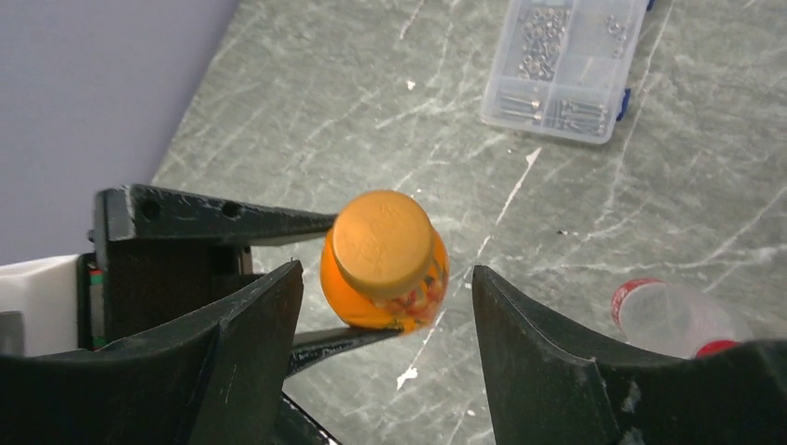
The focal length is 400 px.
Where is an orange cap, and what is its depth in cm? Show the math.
Position in the image: (380, 238)
Endpoints: (361, 195), (406, 292)
Apparent span = sqrt((406 - 361)^2 + (292 - 195)^2) = 107 px
Real span ≈ 4.1 cm
Distance = focal length * real span / apparent span = 400 * 4.1 / 107 = 15.3 cm
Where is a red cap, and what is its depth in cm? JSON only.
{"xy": [615, 310], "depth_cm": 35.1}
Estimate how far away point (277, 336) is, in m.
0.120
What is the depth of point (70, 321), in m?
0.150
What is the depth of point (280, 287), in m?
0.122
